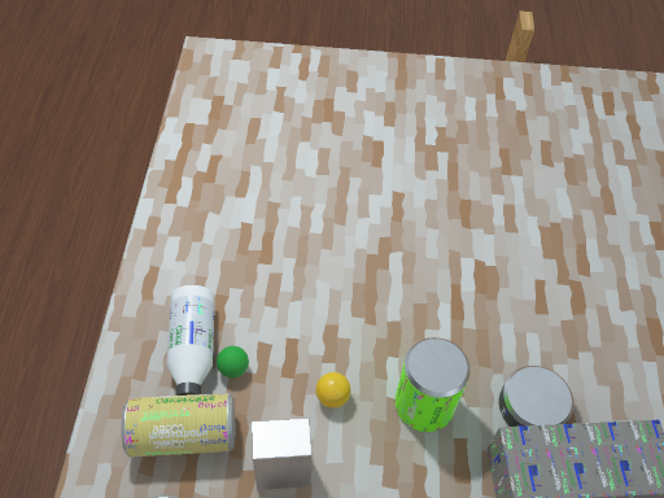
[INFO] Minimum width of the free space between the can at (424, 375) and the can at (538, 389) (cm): 5.5 cm
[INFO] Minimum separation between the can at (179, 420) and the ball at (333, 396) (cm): 9.9 cm
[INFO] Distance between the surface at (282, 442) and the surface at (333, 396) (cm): 12.2 cm
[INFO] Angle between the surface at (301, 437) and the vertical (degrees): 90 degrees
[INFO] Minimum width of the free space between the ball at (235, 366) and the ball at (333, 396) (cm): 8.9 cm
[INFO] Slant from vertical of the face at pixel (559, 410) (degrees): 90 degrees
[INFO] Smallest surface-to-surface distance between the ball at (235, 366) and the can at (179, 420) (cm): 3.2 cm
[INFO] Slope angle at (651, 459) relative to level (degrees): 0 degrees
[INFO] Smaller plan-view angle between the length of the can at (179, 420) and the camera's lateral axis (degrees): 4 degrees
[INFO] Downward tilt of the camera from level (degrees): 55 degrees
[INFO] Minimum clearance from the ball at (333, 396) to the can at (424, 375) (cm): 5.6 cm
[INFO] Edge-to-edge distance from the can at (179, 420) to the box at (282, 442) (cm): 2.5 cm
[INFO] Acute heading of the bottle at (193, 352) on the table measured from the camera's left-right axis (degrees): 86 degrees
